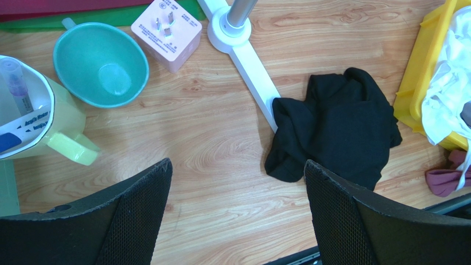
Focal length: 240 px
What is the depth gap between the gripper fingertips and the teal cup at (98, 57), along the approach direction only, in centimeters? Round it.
approx. 18cm

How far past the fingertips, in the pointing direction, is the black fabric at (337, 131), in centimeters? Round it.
approx. 13cm

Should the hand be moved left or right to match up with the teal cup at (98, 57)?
left

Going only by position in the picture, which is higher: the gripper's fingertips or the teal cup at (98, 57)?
the teal cup at (98, 57)

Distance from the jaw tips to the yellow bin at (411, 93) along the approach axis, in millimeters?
approx. 224mm

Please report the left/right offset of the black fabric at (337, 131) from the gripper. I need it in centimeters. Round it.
14cm to the right

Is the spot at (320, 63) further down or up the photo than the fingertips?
up

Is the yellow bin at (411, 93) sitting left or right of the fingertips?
right

